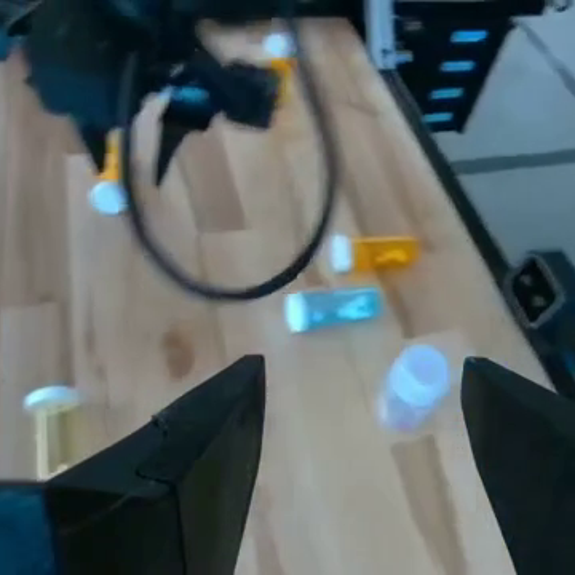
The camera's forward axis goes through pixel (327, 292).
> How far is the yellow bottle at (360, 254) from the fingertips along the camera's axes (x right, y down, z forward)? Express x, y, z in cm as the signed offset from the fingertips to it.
[1.6, -4.7, 28.7]
